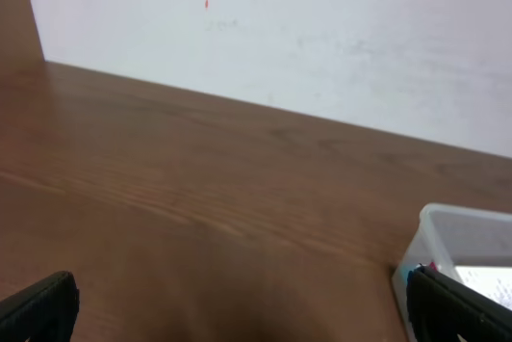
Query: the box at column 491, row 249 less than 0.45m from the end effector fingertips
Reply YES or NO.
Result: YES
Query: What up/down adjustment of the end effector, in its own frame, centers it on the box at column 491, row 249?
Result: 0.133m down
